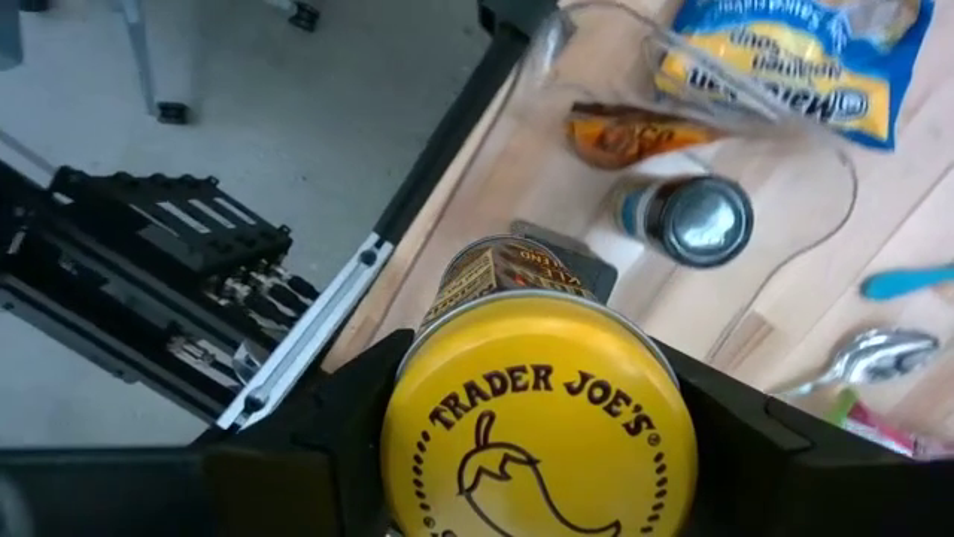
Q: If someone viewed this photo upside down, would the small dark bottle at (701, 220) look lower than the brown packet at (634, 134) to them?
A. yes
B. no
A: B
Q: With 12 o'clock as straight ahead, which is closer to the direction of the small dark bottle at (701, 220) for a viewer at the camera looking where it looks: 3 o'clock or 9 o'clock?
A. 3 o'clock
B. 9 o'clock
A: A
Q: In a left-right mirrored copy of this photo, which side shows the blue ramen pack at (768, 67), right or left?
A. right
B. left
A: B
